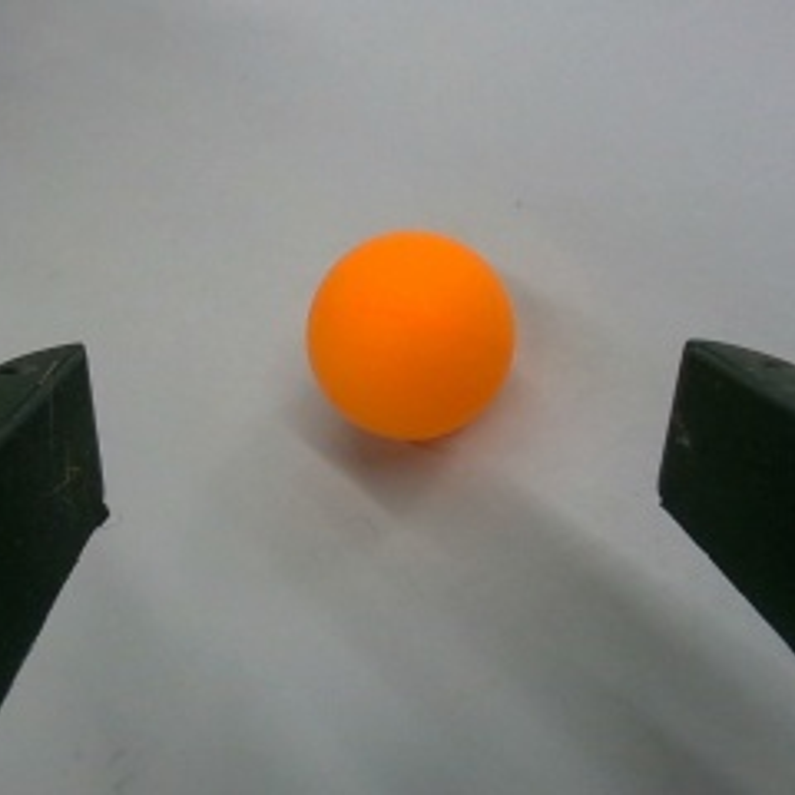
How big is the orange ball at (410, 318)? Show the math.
True size ≈ 3.8 cm
Edge pixels: (410, 233), (410, 438)
Size in pixels = 438 - 233 = 205 px
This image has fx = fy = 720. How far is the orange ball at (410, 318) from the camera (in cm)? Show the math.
Depth = focal length * true size / size in pixels = 720 * 3.8 / 205 = 13.3 cm
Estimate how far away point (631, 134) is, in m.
0.177
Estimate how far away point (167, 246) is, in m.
0.200
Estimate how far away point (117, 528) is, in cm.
15.7
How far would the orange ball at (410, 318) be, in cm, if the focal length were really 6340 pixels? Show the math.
Depth = focal length * true size / size in pixels = 6340 * 3.8 / 205 = 117.5 cm
